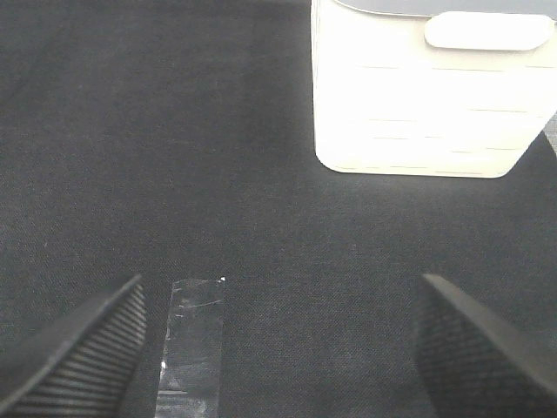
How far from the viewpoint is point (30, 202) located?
40.9cm

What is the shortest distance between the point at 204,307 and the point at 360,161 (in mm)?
200

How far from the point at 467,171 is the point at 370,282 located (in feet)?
0.524

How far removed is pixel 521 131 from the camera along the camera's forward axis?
380 millimetres

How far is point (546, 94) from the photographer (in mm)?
345

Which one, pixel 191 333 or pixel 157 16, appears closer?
pixel 191 333

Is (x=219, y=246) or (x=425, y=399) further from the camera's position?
(x=219, y=246)

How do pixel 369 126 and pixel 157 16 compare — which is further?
pixel 157 16

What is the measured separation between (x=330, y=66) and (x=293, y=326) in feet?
0.676

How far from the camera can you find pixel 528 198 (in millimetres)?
423

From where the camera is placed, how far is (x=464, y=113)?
36.6cm

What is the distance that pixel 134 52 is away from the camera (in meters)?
0.572

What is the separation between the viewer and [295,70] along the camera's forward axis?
1.817ft

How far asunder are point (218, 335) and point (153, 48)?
40.9 cm

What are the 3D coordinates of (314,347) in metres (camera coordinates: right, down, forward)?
(0.027, 0.114, 0.325)

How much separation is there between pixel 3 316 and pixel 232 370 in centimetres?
18.2

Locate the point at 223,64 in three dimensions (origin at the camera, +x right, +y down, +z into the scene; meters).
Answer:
(-0.071, -0.167, 0.561)

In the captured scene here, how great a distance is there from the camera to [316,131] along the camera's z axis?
431 millimetres

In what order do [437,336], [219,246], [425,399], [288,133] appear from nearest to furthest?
[437,336], [425,399], [219,246], [288,133]

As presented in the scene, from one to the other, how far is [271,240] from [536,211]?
0.822 feet

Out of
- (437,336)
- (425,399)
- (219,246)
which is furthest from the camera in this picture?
(219,246)

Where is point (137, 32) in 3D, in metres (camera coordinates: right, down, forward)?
(-0.194, -0.222, 0.604)

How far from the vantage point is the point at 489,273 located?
36.9cm
